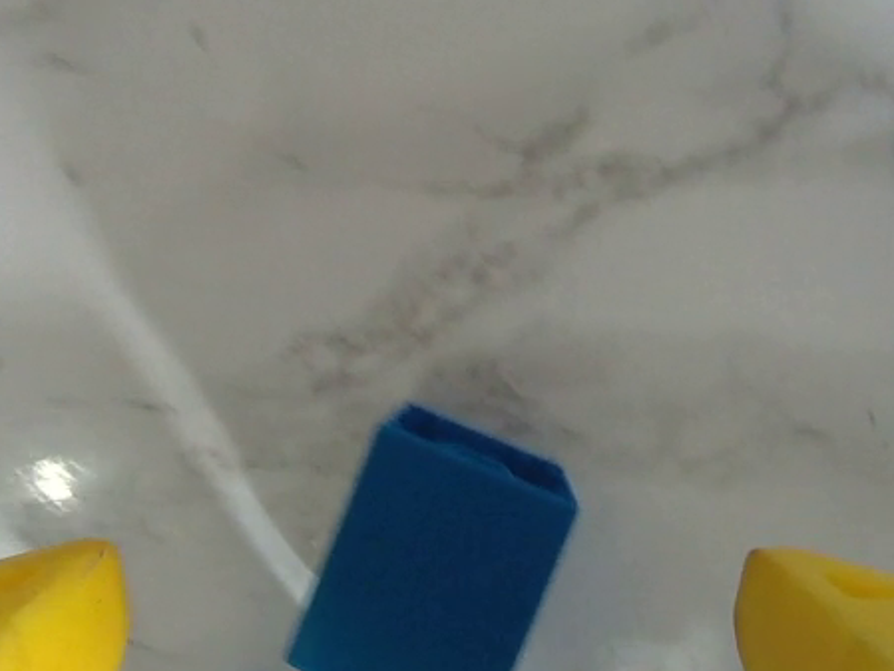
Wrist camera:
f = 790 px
The plain blue lego brick near [456, 522] within 4 centimetres of the fingers' ends? Yes or no?
Answer: Yes
